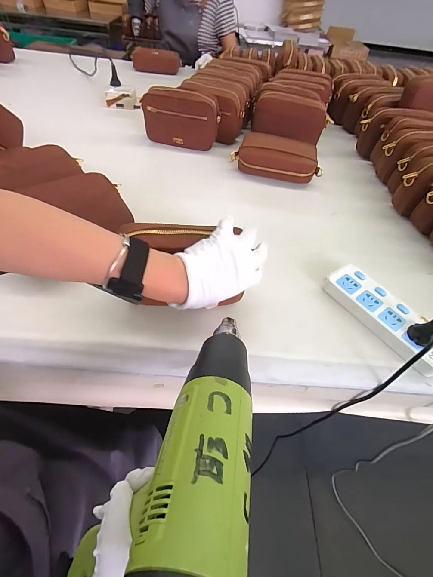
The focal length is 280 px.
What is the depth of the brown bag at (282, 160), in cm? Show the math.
Edges: (231, 154), (322, 172)
True size ≈ 23.2 cm
Size in the image = √((322 - 231)² + (172 - 154)²) = 93 px
Distance = focal length · true size / size in the image = 280 · 23.2 / 93 = 69.8 cm
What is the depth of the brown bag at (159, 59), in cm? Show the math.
Edges: (131, 58), (180, 64)
True size ≈ 21.0 cm
Size in the image = √((180 - 131)² + (64 - 58)²) = 49 px
Distance = focal length · true size / size in the image = 280 · 21.0 / 49 = 120.0 cm
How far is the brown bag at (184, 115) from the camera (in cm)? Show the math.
Edges: (144, 119), (218, 119)
True size ≈ 19.7 cm
Size in the image = 218 - 144 = 74 px
Distance = focal length · true size / size in the image = 280 · 19.7 / 74 = 74.5 cm
